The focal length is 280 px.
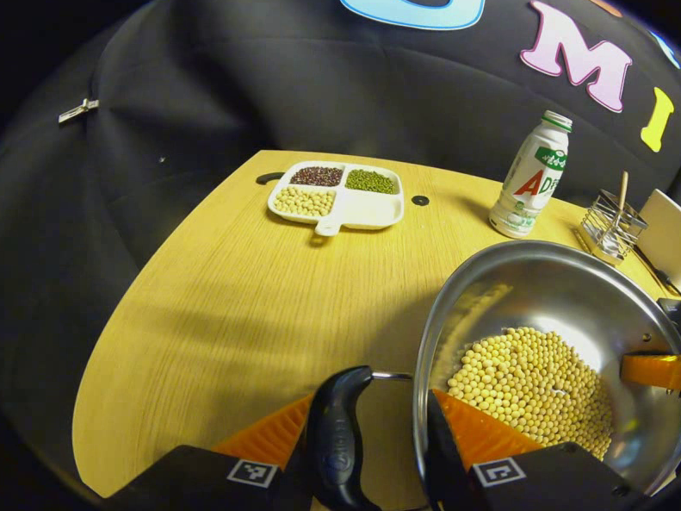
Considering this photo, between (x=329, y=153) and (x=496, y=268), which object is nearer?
(x=496, y=268)

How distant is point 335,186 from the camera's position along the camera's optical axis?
332mm

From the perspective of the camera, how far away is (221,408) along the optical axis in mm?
140

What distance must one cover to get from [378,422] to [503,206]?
12.78 inches

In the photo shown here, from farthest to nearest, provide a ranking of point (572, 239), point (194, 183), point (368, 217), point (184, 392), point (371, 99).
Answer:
point (194, 183) > point (371, 99) > point (572, 239) > point (368, 217) > point (184, 392)

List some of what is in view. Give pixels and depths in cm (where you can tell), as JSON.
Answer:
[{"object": "wire utensil holder", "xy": [612, 224]}, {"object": "white drink bottle", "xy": [532, 180], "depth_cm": 26.3}, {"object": "black side handle", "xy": [340, 445], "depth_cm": 8.1}, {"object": "steel pot", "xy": [540, 289], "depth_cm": 19.0}]

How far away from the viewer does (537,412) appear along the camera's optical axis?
133 millimetres

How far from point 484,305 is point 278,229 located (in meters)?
0.218

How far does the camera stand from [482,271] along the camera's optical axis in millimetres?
165

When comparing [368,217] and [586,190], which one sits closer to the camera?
[368,217]

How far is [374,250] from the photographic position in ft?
0.905

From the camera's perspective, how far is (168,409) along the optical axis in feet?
0.426

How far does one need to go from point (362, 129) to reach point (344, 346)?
0.480 meters

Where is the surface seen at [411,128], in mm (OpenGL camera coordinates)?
(136, 300, -501)

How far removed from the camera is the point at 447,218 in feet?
1.122

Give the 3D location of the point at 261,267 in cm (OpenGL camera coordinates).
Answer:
(-7.3, -1.1, -24.4)

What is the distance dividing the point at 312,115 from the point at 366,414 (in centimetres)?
53.7

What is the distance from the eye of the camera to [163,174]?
503mm
